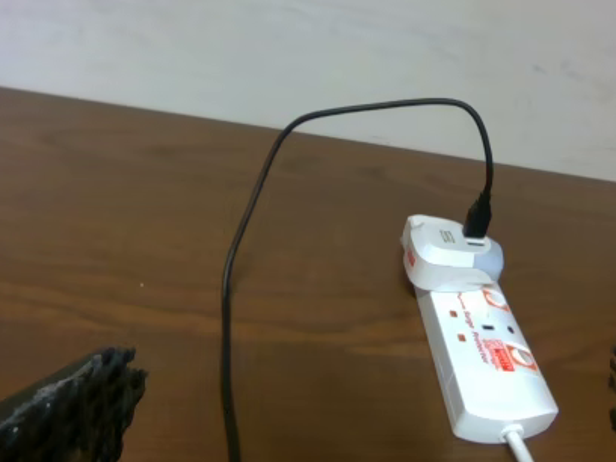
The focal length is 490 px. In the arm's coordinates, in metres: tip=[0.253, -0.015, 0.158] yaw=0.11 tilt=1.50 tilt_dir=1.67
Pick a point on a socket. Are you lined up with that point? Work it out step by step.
Socket: pixel (491, 358)
Going straight down, the gripper lands: below the picture
Error right in the picture ≈ 0.103 m
Error up in the picture ≈ 0.161 m
Picture right, in the arm's axes = (cos(yaw), sin(yaw)) = (cos(0.11), sin(0.11)) = (0.994, 0.110)
Picture up, in the arm's axes = (-sin(yaw), cos(yaw)) = (-0.110, 0.994)
Move = error right * picture right + error up * picture up = 0.103 * (0.994, 0.110) + 0.161 * (-0.110, 0.994) = (0.085, 0.171) m
Goal = tip + move = (0.253, -0.015) + (0.085, 0.171) = (0.338, 0.156) m
Distance to move = sqrt(0.085^2 + 0.171^2) = 0.191 m
Lined up (within 0.02 m)? 0.191 >= 0.02, so no
